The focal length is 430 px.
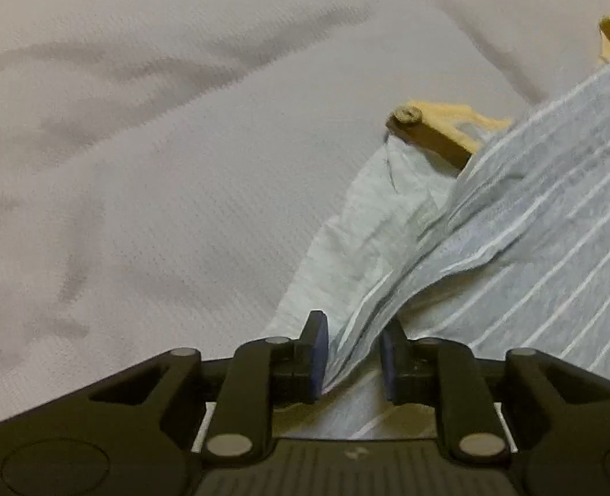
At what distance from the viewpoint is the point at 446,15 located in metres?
0.254

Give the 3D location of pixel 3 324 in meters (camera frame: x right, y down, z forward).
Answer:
(-0.156, 0.040, 0.181)

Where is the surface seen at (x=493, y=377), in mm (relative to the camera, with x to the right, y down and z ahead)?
(42, 30, 90)

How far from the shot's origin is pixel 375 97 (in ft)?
0.745

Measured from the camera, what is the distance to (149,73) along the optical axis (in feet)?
0.744

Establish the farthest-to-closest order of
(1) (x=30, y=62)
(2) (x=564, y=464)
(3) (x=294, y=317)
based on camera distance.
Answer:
(1) (x=30, y=62) → (3) (x=294, y=317) → (2) (x=564, y=464)

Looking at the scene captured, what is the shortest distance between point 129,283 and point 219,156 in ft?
0.251

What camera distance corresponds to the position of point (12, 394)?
17.1cm

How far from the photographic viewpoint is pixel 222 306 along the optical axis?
0.618 ft

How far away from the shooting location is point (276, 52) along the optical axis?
238 mm

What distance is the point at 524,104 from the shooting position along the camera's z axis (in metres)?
0.228

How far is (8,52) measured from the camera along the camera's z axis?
230 mm

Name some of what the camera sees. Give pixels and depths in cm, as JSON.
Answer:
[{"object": "white textured bedspread", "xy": [163, 81], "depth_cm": 22.6}, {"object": "round button", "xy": [407, 115], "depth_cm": 19.7}]

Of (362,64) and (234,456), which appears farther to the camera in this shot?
(362,64)

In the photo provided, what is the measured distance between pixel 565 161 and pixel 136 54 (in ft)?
0.815

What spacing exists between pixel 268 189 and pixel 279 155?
2.0 centimetres

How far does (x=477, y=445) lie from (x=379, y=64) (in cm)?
22.5

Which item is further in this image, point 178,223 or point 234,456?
point 178,223
